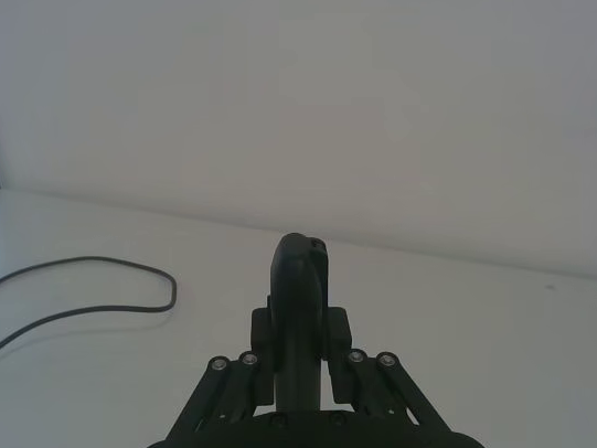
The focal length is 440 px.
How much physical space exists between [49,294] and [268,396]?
41.3cm

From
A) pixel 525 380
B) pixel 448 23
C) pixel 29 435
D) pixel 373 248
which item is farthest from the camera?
pixel 373 248

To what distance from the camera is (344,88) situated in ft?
1.777

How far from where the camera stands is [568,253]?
0.561 meters

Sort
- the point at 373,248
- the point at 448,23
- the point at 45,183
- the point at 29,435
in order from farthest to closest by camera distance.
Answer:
1. the point at 45,183
2. the point at 373,248
3. the point at 448,23
4. the point at 29,435

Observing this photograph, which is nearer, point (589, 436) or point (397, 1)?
point (589, 436)

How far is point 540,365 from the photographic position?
1.346ft

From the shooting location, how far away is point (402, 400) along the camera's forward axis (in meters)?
0.132

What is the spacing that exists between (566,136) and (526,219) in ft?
0.353

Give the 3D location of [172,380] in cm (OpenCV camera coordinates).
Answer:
(-10.8, 13.4, 36.4)

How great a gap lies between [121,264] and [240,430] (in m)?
0.466

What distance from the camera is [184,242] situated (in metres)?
0.586

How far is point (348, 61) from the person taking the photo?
1.727 feet

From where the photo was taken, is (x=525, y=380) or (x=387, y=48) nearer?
(x=525, y=380)

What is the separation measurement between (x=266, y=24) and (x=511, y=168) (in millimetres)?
344

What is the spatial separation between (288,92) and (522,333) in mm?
388

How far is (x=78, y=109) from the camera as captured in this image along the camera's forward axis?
0.655 m

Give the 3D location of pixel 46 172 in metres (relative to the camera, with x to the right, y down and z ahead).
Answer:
(-0.435, -0.089, 0.727)

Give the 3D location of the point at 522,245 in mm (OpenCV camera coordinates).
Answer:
(288, 28, 571)

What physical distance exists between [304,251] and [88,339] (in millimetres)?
336

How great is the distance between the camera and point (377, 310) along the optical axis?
47.3cm

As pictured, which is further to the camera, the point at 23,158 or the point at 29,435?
the point at 23,158

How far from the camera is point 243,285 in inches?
19.64
